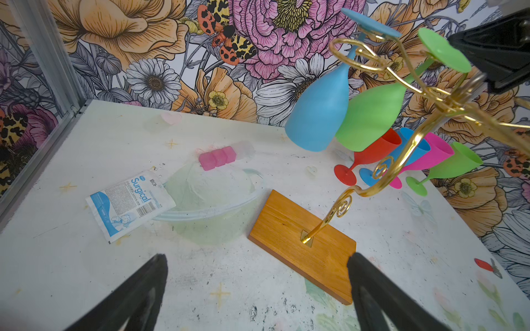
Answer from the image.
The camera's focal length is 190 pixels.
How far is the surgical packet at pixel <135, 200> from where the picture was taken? 34.4 centimetres
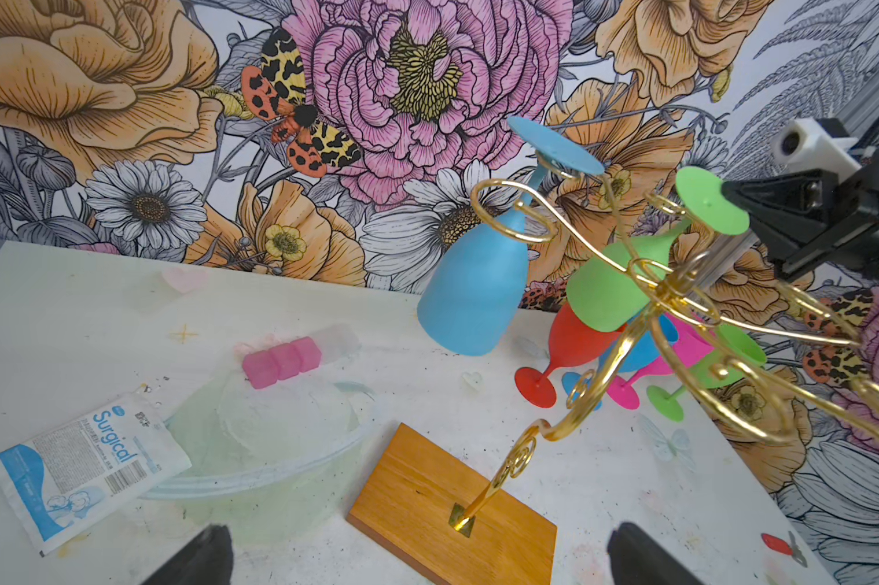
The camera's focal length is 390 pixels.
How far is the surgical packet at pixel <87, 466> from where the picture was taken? 33.8 centimetres
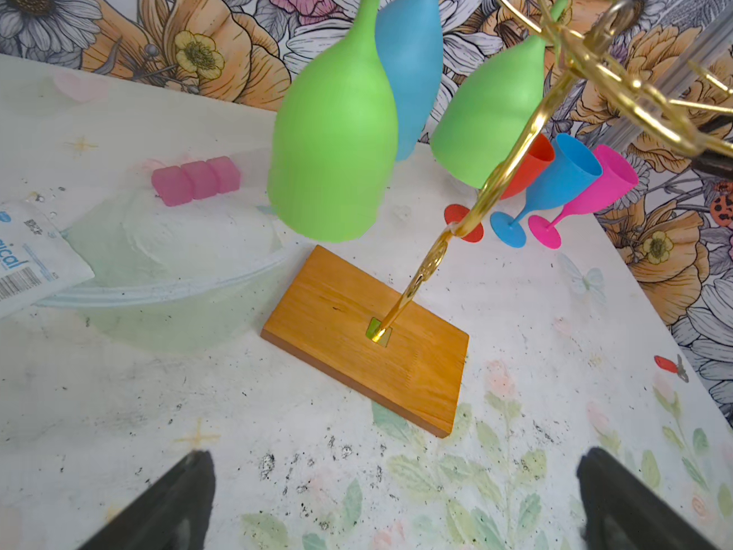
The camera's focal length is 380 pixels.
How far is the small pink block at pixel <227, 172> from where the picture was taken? 45.0 centimetres
